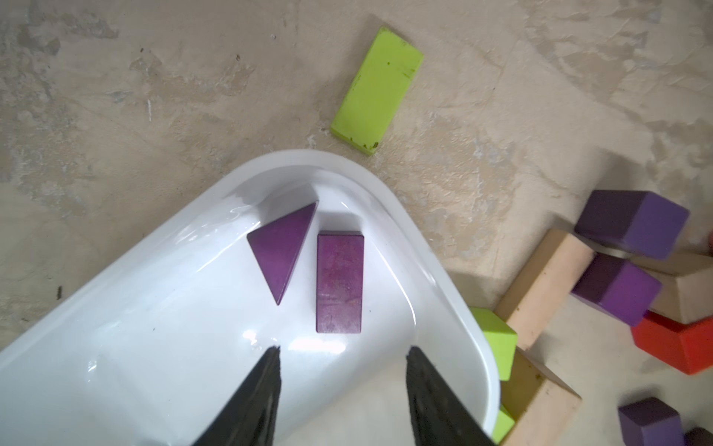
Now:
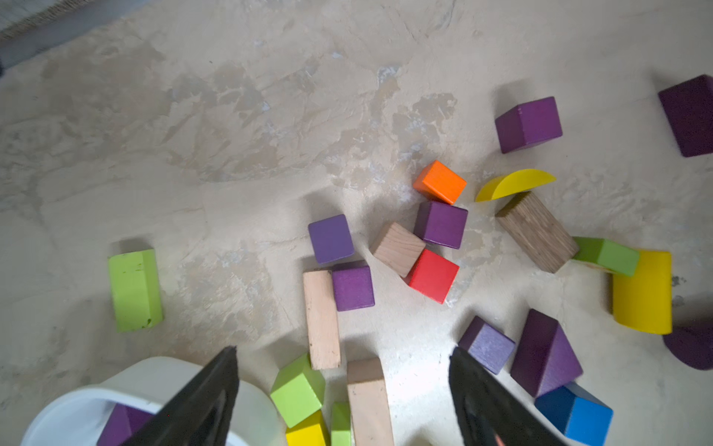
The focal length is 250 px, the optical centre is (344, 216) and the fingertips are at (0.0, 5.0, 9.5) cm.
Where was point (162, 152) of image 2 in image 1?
out of view
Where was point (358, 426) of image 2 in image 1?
[523, 424]
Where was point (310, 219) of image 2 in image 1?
[596, 183]
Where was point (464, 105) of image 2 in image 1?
out of view
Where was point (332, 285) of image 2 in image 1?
[586, 270]
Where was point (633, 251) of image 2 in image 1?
out of view
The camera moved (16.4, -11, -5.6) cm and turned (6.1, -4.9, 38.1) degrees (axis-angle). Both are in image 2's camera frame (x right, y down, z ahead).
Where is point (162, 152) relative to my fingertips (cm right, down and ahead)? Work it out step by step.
Match in image 1: out of view, so can't triangulate
Depth ≈ 21.4 cm
Right of the camera ≈ -15.6 cm
Down from the camera ≈ -5.1 cm
From the fingertips = (right, down, depth) − fingertips = (-15.6, -5.1, 21.4) − (0.0, 5.0, 9.5) = (-15.6, -10.1, 11.9) cm
Would closing now pinch that exact spot? no
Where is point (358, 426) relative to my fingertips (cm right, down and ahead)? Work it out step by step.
Match in image 1: (523, 424)
Lens distortion: small
With the camera's turn undone = (523, 424) rotated by (-6.1, 4.9, -38.1) degrees = (690, 297)
Parallax in x = 690 − 358 = 332 px
Pixels from centre = 690 − 344 = 346 px
Depth = (focal length × move right − pixels from centre × move ahead) / parallax = (250 × 16.4 − 346 × (-5.6)) / 332 = (4100 − (-1937.6)) / 332 = 6037.6 / 332 = 18.2 cm
Right of the camera ≈ 1.0 cm
Down from the camera ≈ 14.4 cm
From the fingertips = (right, down, depth) − fingertips = (1.0, 14.4, 18.2) − (0.0, 5.0, 9.5) = (1.0, 9.4, 8.7) cm
Would closing now pinch that exact spot? no
